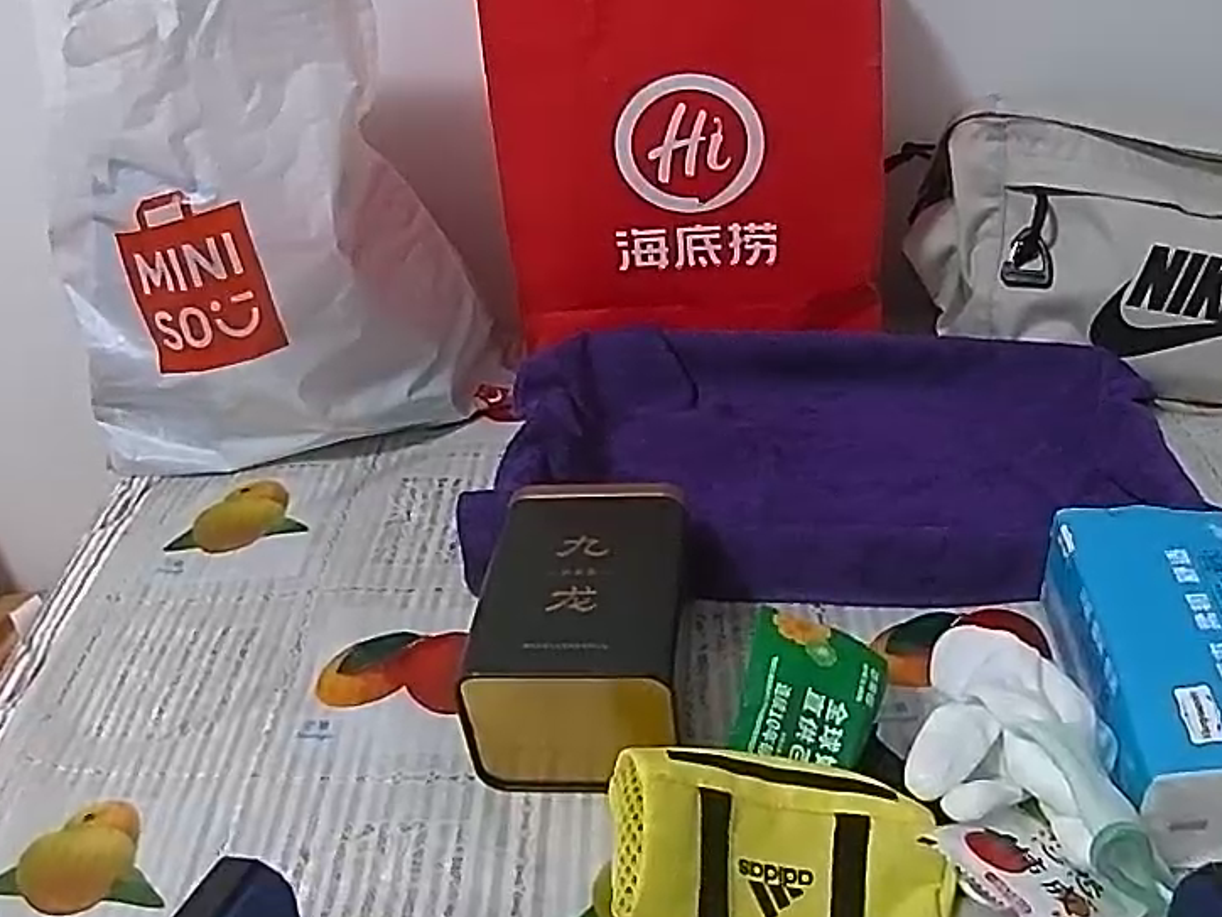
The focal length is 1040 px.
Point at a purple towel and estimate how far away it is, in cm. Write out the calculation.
Position in the image: (839, 461)
Endpoints: (502, 457), (1194, 481)
Span in the image = √((1194 − 502)² + (481 − 457)²) = 692 px
True span ≈ 35.5 cm
Distance = focal length × true span ÷ span in the image = 1040 × 35.5 ÷ 692 = 53.4 cm
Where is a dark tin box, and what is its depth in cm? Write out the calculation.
Position in the image: (574, 630)
Endpoints: (468, 640), (679, 640)
Span in the image = 679 − 468 = 211 px
True span ≈ 7.8 cm
Distance = focal length × true span ÷ span in the image = 1040 × 7.8 ÷ 211 = 38.4 cm
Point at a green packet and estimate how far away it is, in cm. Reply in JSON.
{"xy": [802, 691], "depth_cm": 36.4}
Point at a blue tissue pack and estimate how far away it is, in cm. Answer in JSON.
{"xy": [1190, 672], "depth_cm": 35.1}
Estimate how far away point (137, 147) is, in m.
0.433
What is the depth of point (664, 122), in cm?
54.9
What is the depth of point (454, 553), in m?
0.517
